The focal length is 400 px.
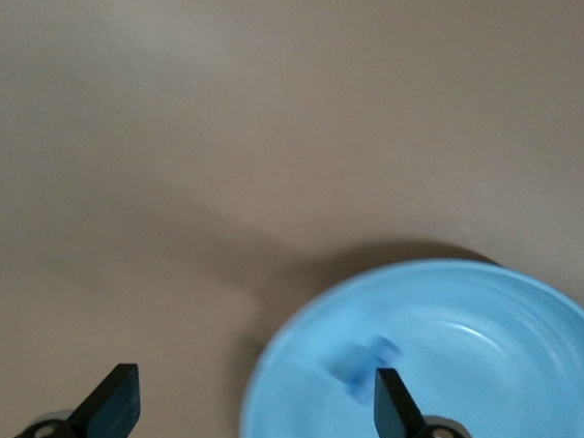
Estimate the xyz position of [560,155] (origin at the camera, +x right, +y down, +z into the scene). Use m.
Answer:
(0.136, -0.032, 0.205)

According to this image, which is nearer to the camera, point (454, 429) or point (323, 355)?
point (454, 429)

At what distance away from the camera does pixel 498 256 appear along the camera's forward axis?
213 mm

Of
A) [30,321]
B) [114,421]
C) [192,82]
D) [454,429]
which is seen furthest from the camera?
[30,321]

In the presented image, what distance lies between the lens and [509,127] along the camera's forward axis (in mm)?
205

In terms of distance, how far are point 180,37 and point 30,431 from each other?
182mm

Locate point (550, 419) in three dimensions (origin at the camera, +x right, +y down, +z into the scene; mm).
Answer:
(141, 110, 217)

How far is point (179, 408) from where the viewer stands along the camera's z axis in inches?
9.21

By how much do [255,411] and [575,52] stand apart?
23.9 centimetres

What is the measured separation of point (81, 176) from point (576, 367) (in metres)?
0.28

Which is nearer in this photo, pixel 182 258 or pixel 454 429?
pixel 454 429

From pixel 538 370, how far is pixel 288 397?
0.14 metres

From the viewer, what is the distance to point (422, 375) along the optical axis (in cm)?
22.0

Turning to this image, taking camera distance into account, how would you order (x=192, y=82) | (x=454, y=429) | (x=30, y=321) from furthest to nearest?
(x=30, y=321)
(x=192, y=82)
(x=454, y=429)

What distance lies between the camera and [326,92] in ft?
0.68

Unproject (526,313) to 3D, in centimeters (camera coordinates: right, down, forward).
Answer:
(12.0, 4.8, 20.5)

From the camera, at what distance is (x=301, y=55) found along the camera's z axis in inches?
8.05

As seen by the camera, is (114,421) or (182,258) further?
(182,258)

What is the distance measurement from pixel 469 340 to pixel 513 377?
3.3cm

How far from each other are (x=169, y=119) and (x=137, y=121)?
0.02 meters

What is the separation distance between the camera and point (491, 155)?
0.21 metres

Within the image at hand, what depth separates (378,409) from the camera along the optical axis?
14.3cm

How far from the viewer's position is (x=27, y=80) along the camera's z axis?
0.21 m
